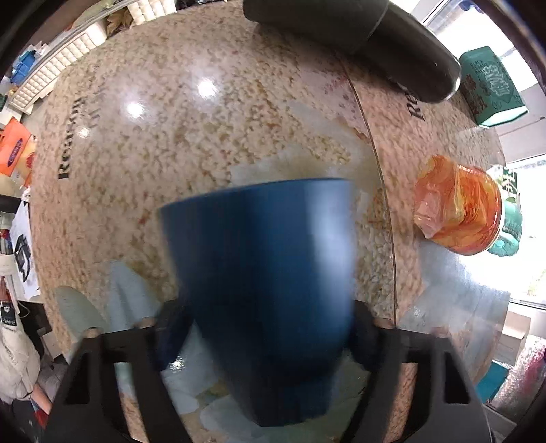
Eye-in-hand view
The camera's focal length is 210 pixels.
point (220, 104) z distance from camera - 4.8 inches
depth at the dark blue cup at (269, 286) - 2.2 inches
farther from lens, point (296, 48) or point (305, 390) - point (296, 48)
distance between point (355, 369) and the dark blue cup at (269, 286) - 5.5 inches
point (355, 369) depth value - 5.1 inches
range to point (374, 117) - 5.2 inches
